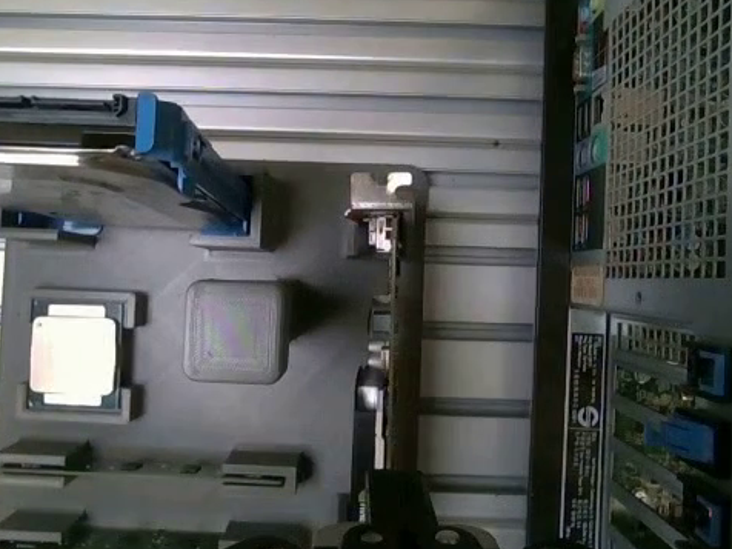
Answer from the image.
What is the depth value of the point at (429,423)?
31.9 centimetres
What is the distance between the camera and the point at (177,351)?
31.0 centimetres
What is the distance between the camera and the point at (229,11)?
32.1 centimetres
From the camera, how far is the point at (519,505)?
31.8 centimetres
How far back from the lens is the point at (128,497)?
30.7 centimetres
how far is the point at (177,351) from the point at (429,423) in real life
13.6 centimetres
